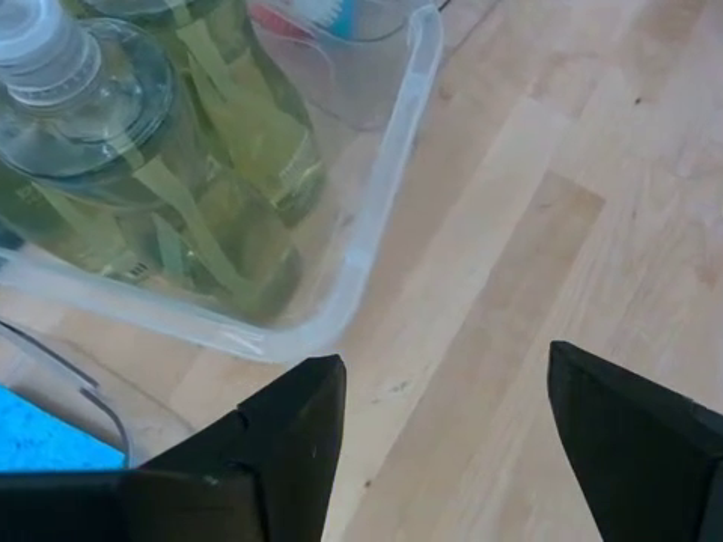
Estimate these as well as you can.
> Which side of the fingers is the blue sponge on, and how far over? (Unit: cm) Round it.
left: 25 cm
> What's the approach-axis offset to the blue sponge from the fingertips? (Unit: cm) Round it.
14 cm
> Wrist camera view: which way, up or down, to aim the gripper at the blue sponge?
down
